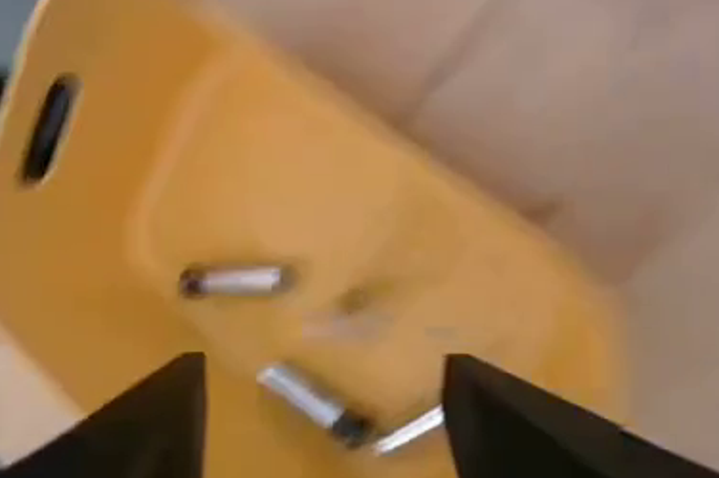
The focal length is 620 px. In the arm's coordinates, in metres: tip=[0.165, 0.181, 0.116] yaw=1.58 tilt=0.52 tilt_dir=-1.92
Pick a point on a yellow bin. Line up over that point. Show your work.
Yellow bin: pixel (291, 293)
Where the gripper would land: (472, 279)
Error right in the image ≈ -0.072 m
Error up in the image ≈ -0.012 m
Image right, in the arm's axes = (cos(yaw), sin(yaw)) = (cos(1.58), sin(1.58)) = (-0.009, 1.000)
Image up, in the arm's axes = (-sin(yaw), cos(yaw)) = (-1.000, -0.009)
Move = error right * image right + error up * image up = -0.072 * (-0.009, 1.000) + (-0.012) * (-1.000, -0.009) = (0.013, -0.072) m
New position = tip + move = (0.165, 0.181) + (0.013, -0.072) = (0.178, 0.109) m
Distance to move = sqrt(0.013^2 + (-0.072)^2) = 0.073 m
Lined up before the move (within 0.02 m)? 0.073 >= 0.02, so no
